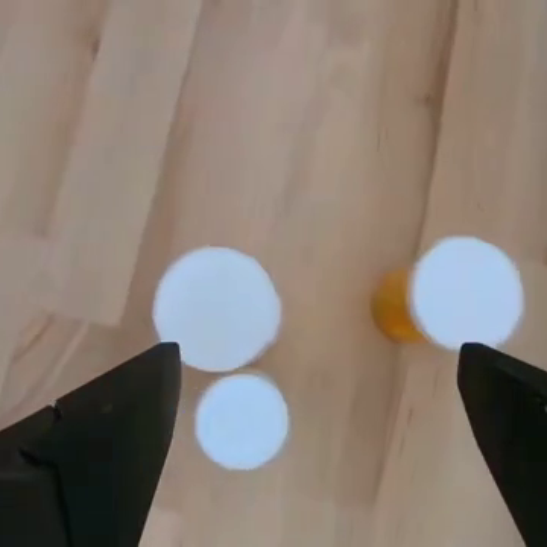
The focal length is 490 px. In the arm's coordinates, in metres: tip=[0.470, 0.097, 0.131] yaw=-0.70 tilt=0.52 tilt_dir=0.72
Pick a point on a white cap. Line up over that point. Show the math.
White cap: at (216, 298)
Where the gripper would land: (276, 355)
Error right in the image: about -0.029 m
Error up in the image: about 0.022 m
Image right, in the arm's axes = (cos(yaw), sin(yaw)) = (cos(-0.70), sin(-0.70)) = (0.765, -0.644)
Image up, in the arm's axes = (-sin(yaw), cos(yaw)) = (0.644, 0.765)
Move = error right * image right + error up * image up = -0.029 * (0.765, -0.644) + 0.022 * (0.644, 0.765) = (-0.008, 0.036) m
New position = tip + move = (0.470, 0.097) + (-0.008, 0.036) = (0.462, 0.133) m
Length of the move = sqrt((-0.008)^2 + 0.036^2) = 0.037 m
Already lined up (within 0.02 m)? 0.037 >= 0.02, so no
